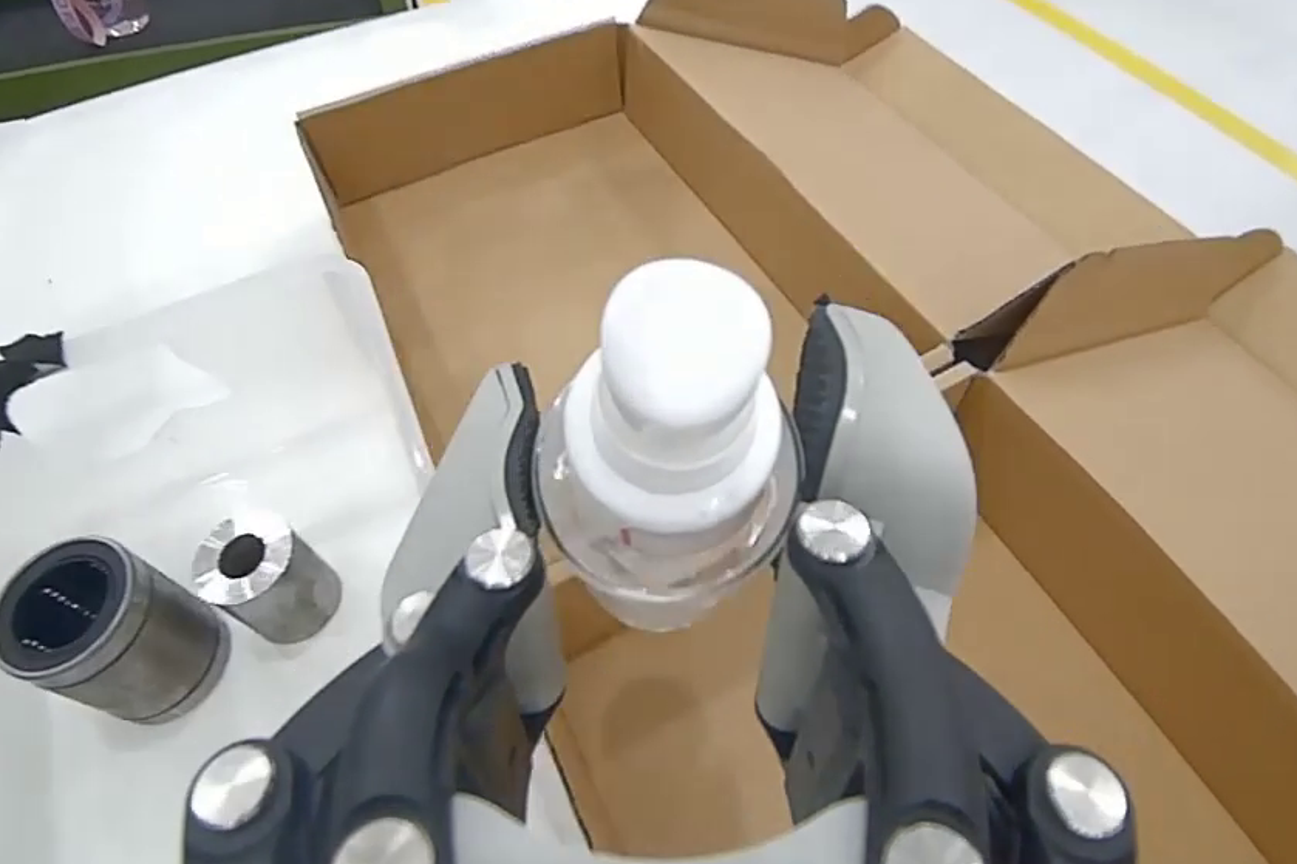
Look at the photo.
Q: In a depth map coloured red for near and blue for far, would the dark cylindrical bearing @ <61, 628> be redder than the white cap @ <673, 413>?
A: No
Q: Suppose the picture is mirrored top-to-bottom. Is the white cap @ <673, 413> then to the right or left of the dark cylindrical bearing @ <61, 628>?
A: Right
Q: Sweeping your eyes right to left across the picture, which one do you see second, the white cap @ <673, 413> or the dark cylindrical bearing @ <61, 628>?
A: The dark cylindrical bearing
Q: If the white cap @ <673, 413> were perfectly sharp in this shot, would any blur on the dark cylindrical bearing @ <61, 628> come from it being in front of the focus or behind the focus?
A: Behind the focus
